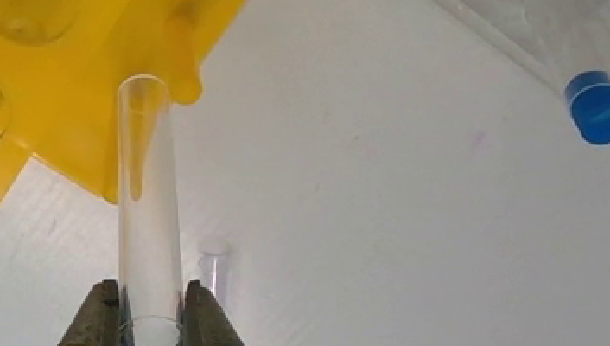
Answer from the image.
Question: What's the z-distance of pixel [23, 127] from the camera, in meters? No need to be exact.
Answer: approximately 0.17 meters

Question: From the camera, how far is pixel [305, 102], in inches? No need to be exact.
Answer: approximately 11 inches

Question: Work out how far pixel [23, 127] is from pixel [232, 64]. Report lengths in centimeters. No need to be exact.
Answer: approximately 11 centimeters

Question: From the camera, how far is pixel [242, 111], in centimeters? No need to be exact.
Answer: approximately 27 centimeters

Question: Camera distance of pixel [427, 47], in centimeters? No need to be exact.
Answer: approximately 27 centimeters

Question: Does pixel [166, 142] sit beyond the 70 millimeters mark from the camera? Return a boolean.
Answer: true

